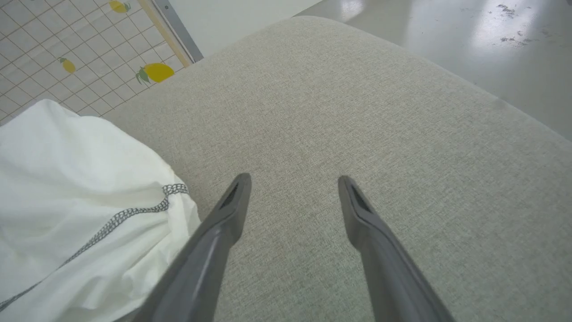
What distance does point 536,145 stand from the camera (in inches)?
6.25

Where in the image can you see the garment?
[75, 187]

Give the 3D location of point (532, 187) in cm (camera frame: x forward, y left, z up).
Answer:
(14.3, -16.6, -1.9)

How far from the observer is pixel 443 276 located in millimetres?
127

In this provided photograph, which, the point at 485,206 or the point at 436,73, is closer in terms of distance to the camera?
the point at 485,206

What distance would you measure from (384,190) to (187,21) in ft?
3.302

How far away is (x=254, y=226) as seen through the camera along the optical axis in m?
0.165

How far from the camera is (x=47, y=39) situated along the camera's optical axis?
57.9 centimetres

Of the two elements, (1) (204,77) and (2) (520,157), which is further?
(1) (204,77)

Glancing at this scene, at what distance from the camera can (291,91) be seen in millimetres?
251

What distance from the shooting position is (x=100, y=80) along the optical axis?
27.63 inches

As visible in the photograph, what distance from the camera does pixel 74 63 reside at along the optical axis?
641 mm

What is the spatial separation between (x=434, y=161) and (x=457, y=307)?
0.096 metres

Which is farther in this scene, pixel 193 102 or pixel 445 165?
pixel 193 102

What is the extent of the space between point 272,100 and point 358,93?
0.300 ft

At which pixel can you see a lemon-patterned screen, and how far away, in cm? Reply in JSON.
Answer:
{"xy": [66, 45], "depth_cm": 60.7}

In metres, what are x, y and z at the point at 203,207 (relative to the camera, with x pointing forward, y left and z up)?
(0.183, 0.068, -0.040)

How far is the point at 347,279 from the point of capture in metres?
0.135

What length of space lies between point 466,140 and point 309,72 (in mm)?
173
